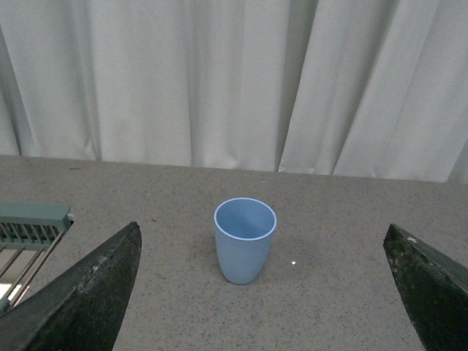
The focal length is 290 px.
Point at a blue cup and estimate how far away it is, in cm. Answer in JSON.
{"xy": [244, 240], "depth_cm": 33.4}
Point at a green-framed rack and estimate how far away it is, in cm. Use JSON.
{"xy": [30, 233], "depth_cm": 47.6}
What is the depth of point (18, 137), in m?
0.64
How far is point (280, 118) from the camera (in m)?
0.60
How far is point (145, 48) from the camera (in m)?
0.53
